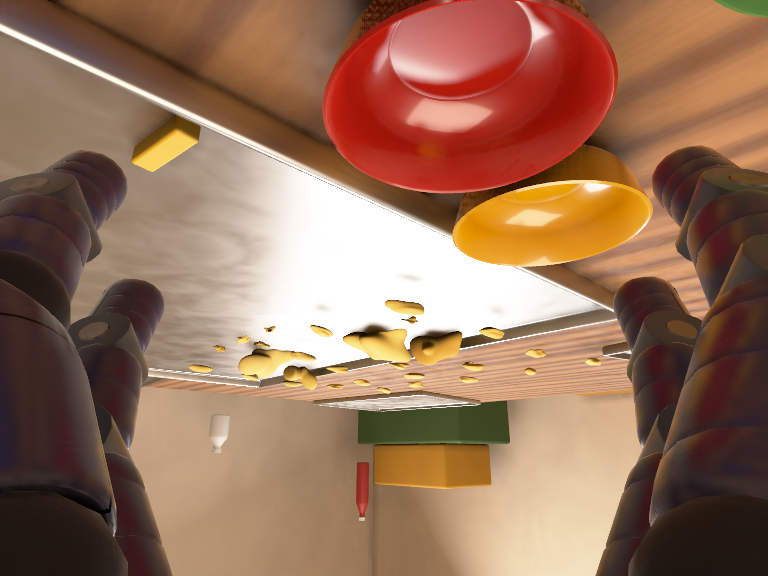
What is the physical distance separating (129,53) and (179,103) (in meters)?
0.028

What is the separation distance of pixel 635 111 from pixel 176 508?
2.884 m

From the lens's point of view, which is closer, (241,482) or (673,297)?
(673,297)

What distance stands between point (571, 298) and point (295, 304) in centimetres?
32.9

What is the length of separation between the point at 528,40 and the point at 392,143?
7.9cm

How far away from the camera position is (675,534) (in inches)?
1.73

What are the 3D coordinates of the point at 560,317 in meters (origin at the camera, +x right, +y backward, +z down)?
(0.234, -0.627, 0.039)

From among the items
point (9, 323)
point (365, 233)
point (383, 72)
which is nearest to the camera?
point (9, 323)

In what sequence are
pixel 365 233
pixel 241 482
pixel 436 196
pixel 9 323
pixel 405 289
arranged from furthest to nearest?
1. pixel 241 482
2. pixel 405 289
3. pixel 365 233
4. pixel 436 196
5. pixel 9 323

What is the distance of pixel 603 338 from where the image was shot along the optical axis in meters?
0.781

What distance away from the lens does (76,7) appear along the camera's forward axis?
0.202 meters

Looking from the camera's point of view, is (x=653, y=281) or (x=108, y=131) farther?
(x=108, y=131)

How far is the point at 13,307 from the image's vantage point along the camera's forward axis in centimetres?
7.0

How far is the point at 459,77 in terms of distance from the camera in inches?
9.06

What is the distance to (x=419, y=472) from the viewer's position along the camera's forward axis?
8.235 feet

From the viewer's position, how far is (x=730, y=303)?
0.075m

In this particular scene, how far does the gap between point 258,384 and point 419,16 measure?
43.23 inches

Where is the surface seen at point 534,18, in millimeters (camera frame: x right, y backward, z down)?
(63, -198, -113)

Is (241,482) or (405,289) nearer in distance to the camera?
(405,289)

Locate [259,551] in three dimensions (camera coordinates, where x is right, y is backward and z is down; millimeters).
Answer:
(-729, -2770, 1544)

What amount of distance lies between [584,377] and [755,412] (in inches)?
48.81

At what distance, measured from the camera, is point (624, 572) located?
8.1 cm

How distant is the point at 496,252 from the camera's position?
13.93 inches
